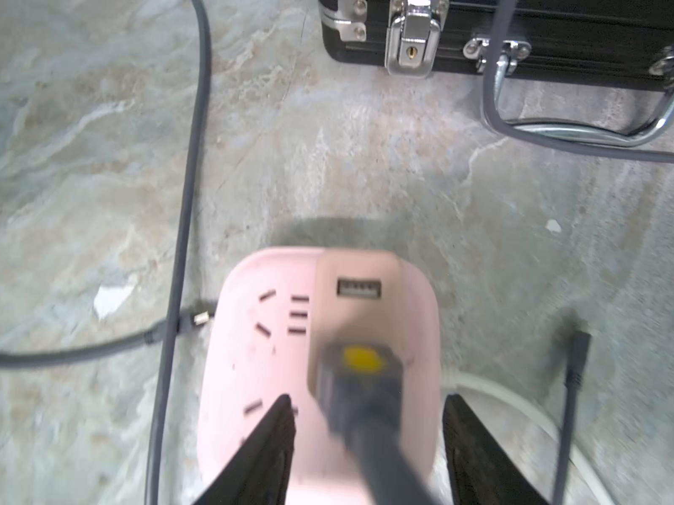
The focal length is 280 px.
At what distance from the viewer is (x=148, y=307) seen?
16.4 cm

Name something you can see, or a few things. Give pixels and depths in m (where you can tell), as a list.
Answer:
- yellow-marked plug [360,358]
- blurred grey cable [373,420]
- pink adapter [358,280]: 0.116 m
- pink power strip [255,349]: 0.126 m
- black case [566,39]: 0.137 m

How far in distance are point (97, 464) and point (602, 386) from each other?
25.7 cm

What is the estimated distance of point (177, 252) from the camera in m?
0.17

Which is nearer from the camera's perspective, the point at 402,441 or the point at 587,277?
the point at 402,441

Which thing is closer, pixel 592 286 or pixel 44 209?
pixel 592 286

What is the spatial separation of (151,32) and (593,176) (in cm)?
30.0

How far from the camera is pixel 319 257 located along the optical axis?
12.3cm

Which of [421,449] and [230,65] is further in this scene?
[230,65]

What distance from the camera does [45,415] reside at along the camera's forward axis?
156 millimetres

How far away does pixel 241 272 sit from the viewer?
13.4cm

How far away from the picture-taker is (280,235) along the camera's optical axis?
6.56 inches

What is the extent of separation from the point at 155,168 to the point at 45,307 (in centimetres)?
8.8

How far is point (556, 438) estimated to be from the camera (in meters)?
0.14

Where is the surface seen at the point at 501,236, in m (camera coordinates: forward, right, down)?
(0.158, 0.097, -0.009)

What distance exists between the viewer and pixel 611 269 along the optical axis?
0.490 feet

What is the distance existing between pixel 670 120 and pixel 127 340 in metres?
0.33

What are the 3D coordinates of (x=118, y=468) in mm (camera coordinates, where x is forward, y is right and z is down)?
(149, -104, 97)
